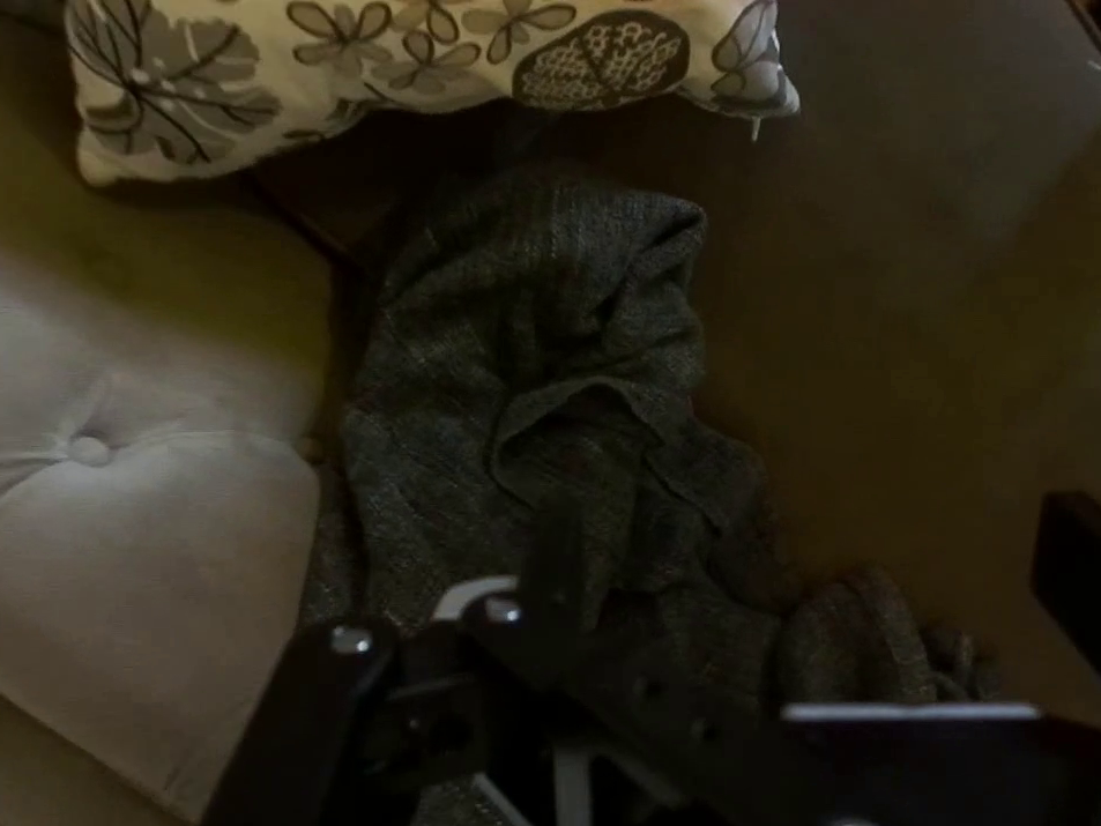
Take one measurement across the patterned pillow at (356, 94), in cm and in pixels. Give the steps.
Real span: about 43.0 cm
Opposite edges: (75, 94), (800, 94)
Span in the image = 800 - 75 = 725 px
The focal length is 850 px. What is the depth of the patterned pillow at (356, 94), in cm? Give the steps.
Depth = focal length * real span / span in the image = 850 * 43.0 / 725 = 50.4 cm
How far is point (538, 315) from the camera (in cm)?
56.9
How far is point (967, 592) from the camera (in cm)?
70.1
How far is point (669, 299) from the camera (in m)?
0.590
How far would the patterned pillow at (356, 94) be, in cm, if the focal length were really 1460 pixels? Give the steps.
Depth = focal length * real span / span in the image = 1460 * 43.0 / 725 = 86.6 cm
